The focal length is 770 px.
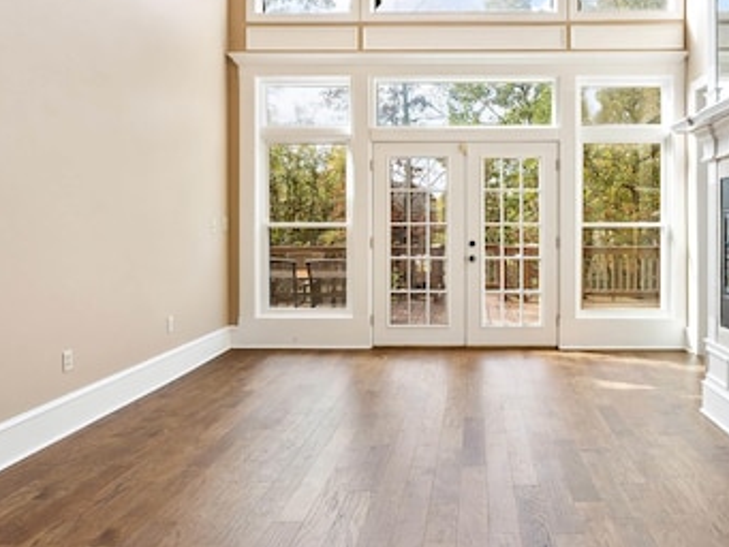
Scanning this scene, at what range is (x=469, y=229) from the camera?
7320 mm

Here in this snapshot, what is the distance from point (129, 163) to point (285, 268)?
2.44m

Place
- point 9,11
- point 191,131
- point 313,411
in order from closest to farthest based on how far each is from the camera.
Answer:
point 9,11
point 313,411
point 191,131

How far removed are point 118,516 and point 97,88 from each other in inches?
109

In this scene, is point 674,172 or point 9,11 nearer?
point 9,11

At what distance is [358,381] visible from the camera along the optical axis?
5.97m

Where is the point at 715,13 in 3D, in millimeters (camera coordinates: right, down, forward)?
(2241, -1664, 4563)

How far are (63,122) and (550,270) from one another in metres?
4.37

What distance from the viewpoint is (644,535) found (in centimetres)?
291

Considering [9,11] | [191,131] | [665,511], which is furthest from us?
[191,131]

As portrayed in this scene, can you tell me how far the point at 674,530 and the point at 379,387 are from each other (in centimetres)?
299

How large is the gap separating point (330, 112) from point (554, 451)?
177 inches

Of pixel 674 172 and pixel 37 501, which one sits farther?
pixel 674 172

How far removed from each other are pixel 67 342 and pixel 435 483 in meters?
2.41

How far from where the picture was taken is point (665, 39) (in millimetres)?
6770

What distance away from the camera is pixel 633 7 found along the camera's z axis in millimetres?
6865

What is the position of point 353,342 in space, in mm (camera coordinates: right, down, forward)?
(-78, 649, 7445)

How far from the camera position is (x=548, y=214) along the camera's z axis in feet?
23.4

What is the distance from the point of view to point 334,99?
294 inches

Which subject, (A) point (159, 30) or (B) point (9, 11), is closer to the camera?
(B) point (9, 11)

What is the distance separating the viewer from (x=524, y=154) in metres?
7.15

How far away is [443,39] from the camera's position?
7.12m

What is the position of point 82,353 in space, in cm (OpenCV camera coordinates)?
(-166, 47, 494)
